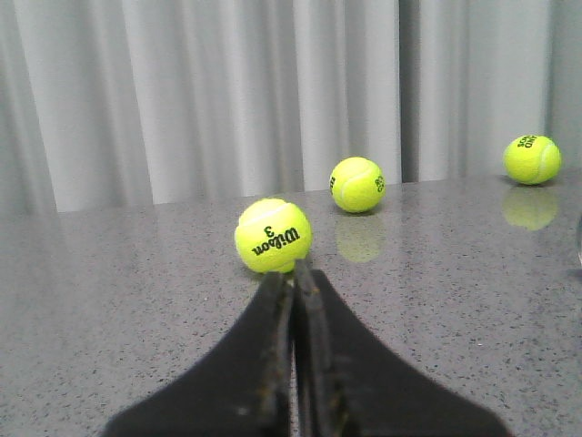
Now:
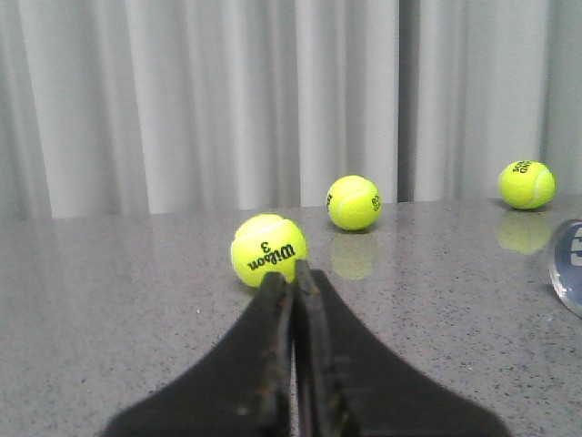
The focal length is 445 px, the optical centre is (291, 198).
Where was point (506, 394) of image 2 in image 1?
[517, 368]
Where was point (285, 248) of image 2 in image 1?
[290, 232]
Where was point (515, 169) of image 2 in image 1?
[520, 144]
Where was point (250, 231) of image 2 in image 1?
[254, 216]
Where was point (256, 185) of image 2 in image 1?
[259, 171]
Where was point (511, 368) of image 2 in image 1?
[522, 342]
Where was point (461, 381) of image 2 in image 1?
[471, 357]
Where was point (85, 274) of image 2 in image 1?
[91, 267]
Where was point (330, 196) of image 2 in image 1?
[333, 178]
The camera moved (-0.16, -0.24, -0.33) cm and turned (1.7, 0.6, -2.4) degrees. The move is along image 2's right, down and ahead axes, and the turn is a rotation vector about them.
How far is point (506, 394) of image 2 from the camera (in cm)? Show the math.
Same point in image 1: (517, 368)
Lens distortion: small
With the camera's turn undone = (517, 368) rotated by (-1.7, -0.6, 2.4) degrees = (506, 392)
Disparity in y = 392 − 394 = -2 px, too small to triangulate
Depth by eye ≈ 25.8 cm
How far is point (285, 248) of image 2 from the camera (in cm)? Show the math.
Same point in image 1: (290, 232)
Lens distortion: small
With the camera's turn undone = (290, 232) rotated by (-1.7, -0.6, 2.4) degrees = (284, 245)
Disparity in y = 245 − 248 = -3 px, too small to triangulate
Depth by eye ≈ 37.9 cm
